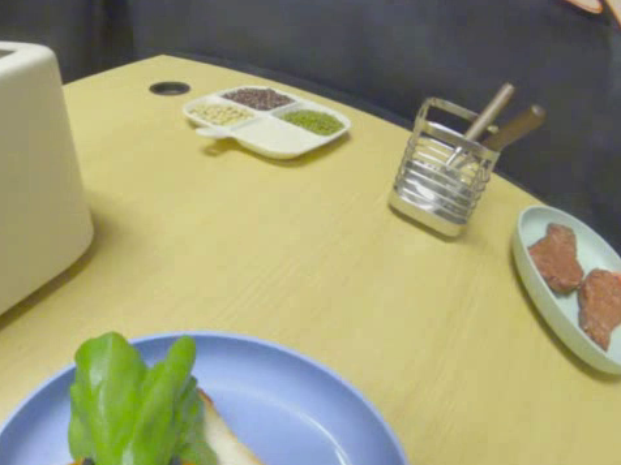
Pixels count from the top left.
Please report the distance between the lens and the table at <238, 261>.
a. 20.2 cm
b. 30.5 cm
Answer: b. 30.5 cm
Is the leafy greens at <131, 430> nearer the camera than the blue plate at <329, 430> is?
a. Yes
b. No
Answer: a. Yes
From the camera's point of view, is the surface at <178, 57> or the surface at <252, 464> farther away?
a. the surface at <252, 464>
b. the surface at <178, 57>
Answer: b. the surface at <178, 57>
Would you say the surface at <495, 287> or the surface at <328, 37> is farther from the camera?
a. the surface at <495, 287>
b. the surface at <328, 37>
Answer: b. the surface at <328, 37>
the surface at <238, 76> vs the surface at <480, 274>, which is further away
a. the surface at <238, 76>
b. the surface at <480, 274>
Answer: a. the surface at <238, 76>
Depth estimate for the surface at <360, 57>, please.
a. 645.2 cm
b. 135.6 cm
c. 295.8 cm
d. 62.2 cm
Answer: d. 62.2 cm
